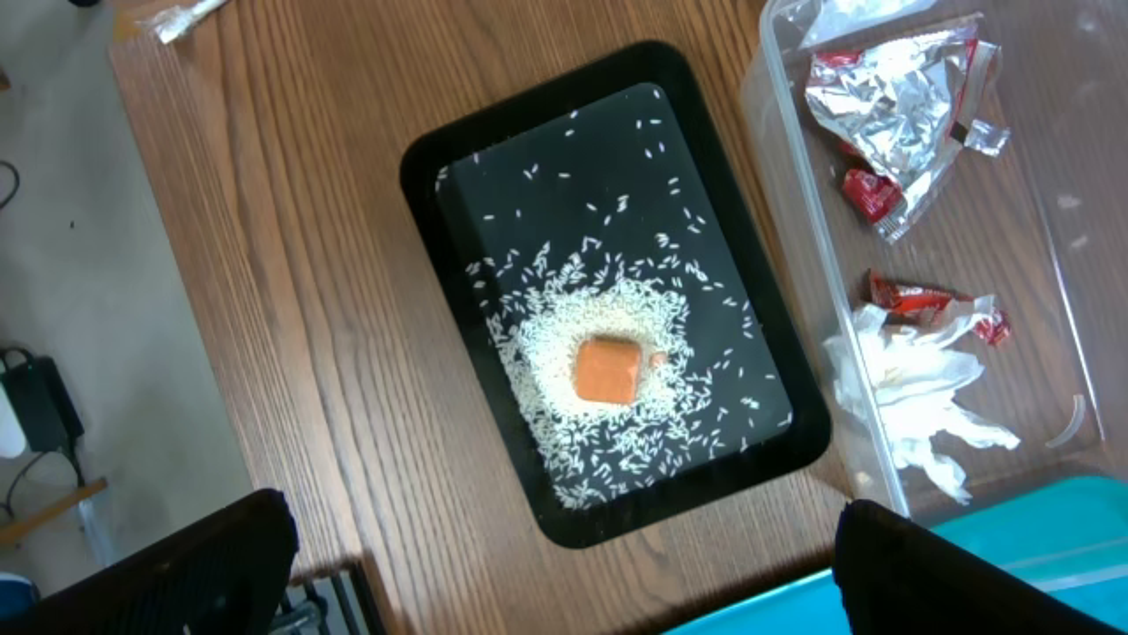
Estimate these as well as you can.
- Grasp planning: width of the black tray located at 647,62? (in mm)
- 200 millimeters.
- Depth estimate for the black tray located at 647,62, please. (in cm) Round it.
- 37 centimeters.
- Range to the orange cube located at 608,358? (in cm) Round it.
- 36 centimeters.
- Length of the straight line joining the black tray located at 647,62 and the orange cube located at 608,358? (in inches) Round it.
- 8 inches.
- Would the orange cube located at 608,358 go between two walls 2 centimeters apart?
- No.
